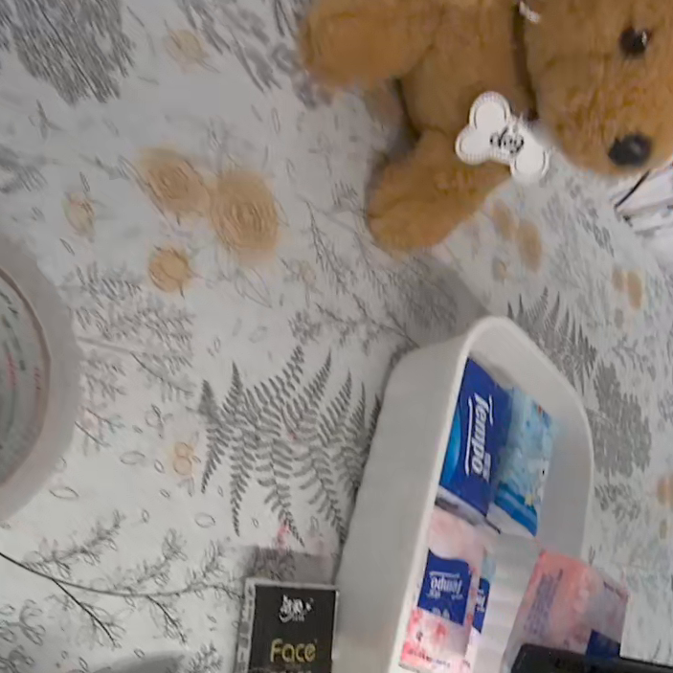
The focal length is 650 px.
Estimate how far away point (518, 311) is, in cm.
51.3
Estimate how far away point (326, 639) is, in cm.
32.0
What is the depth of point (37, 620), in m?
0.250
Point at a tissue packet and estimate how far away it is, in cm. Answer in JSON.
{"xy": [481, 411], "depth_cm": 35.7}
